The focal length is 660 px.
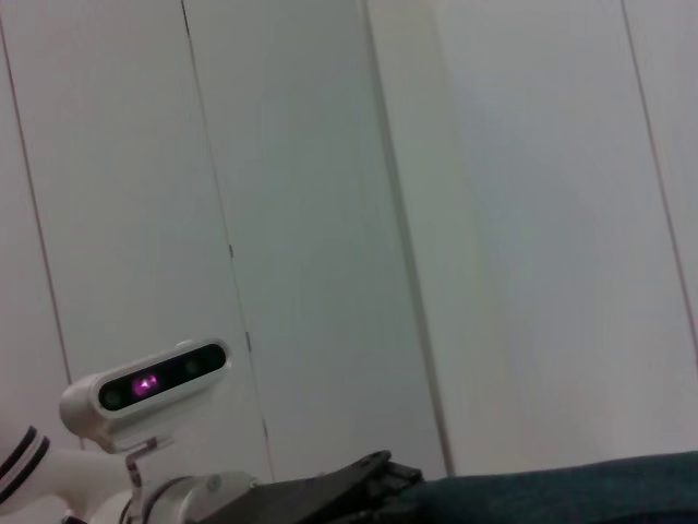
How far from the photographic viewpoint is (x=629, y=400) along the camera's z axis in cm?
70.3

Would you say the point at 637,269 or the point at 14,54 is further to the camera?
the point at 14,54

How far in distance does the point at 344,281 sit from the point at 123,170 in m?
0.501

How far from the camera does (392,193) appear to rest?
1.401 metres

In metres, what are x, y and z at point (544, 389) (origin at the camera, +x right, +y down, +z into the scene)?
(0.252, 0.166, 0.890)

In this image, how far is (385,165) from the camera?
4.596 feet

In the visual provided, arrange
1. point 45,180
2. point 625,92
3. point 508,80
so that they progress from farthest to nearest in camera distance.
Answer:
point 45,180 → point 508,80 → point 625,92

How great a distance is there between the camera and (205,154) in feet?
4.482

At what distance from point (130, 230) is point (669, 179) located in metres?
1.056

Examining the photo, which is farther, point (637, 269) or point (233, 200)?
point (233, 200)

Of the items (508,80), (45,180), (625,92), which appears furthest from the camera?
(45,180)

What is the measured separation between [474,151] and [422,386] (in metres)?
0.628

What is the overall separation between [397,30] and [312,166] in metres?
0.324

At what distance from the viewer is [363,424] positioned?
4.554 ft

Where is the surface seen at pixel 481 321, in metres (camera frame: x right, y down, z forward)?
(0.208, 0.094, 1.096)

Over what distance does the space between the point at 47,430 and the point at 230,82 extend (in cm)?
79.0

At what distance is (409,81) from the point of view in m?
1.215

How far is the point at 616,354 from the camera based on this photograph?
27.98 inches

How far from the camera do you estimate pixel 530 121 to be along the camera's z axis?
30.90 inches

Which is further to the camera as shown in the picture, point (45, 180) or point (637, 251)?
point (45, 180)

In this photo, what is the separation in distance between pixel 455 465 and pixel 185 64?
999 millimetres

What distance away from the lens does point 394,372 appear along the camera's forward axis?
1397mm

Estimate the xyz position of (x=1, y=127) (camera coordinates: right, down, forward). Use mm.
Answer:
(-704, -274, 1323)
